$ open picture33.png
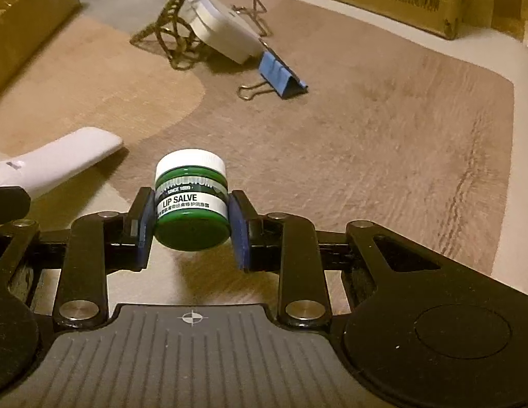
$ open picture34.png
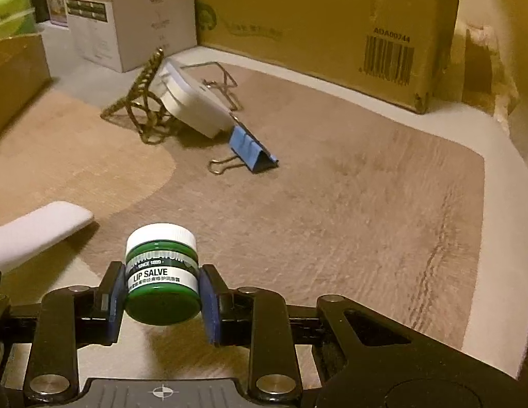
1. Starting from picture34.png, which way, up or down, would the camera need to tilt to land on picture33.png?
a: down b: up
a
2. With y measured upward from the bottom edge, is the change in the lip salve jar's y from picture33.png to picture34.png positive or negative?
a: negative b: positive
a
